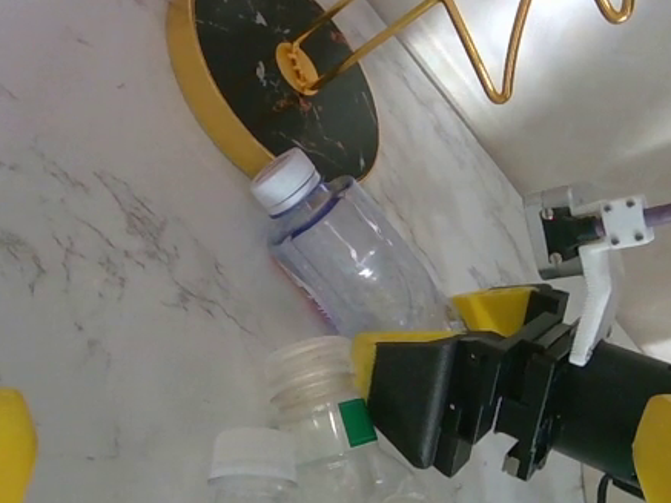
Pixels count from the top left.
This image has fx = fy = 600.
(1) Give your best guess for how wide the white cap located at [290, 177] is. [cm]
Solution: about 2.2 cm
(2) What's the depth to the green label? [cm]
Solution: about 25.1 cm
(3) Depth to the white cap located at [290, 177], please. [cm]
Solution: about 28.2 cm
